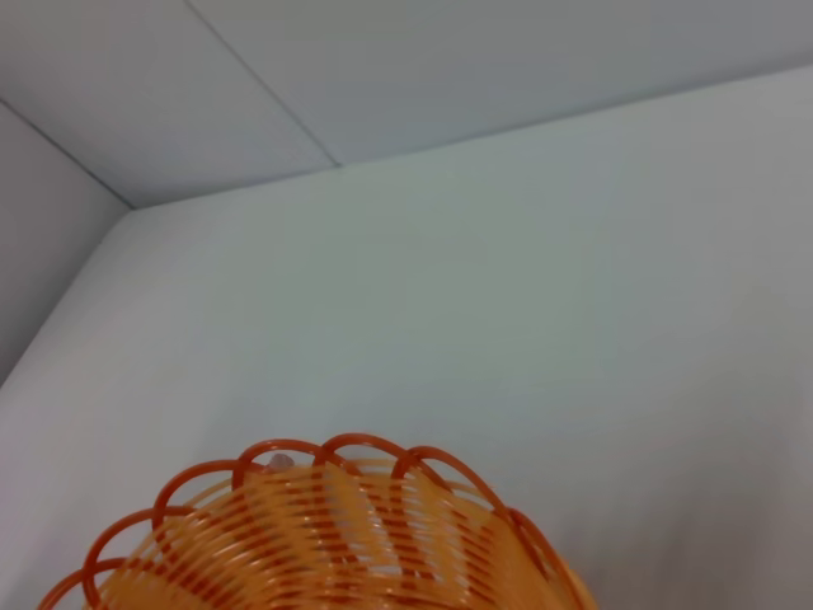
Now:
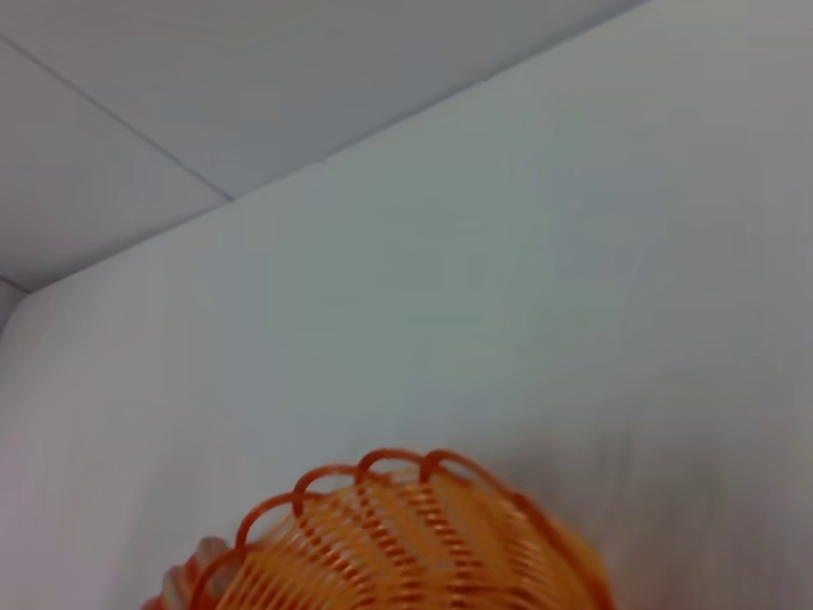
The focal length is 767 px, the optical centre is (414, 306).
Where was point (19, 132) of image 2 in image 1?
[163, 71]
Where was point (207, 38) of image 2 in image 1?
[351, 26]
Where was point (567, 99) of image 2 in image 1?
[659, 142]
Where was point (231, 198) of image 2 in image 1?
[338, 165]
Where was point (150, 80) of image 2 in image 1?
[291, 50]
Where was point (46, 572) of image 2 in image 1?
[121, 458]
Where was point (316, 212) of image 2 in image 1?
[413, 194]
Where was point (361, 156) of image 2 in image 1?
[462, 152]
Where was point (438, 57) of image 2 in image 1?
[551, 80]
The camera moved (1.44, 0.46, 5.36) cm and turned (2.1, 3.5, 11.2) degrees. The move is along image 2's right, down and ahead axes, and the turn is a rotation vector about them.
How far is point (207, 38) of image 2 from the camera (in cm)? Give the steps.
Same point in image 1: (351, 26)
Lens distortion: small
Corrected for the turn = (351, 26) rotated by (-2.1, -3.5, -11.2) degrees = (254, 77)
Shift in x = 254 - 207 = 47 px
Pixels from centre = 254 - 414 = -160 px
Depth = (focal length * move right - pixels from centre * move ahead) / shift = (767 * 1.44 - (-160) * 5.36) / 47 = (1104.48 - (-857.6)) / 47 = 1962.08 / 47 = 41.7 cm
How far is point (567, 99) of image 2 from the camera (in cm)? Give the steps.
Same point in image 1: (659, 142)
Lens distortion: small
Corrected for the turn = (659, 142) rotated by (-2.1, -3.5, -11.2) degrees = (574, 135)
Shift in y = 135 - 99 = 36 px
Pixels from centre = 135 - 306 = -171 px
Depth = (focal length * move down - pixels from centre * move ahead) / shift = (767 * 0.46 - (-171) * 5.36) / 36 = (352.82 - (-916.56)) / 36 = 1269.38 / 36 = 35.3 cm
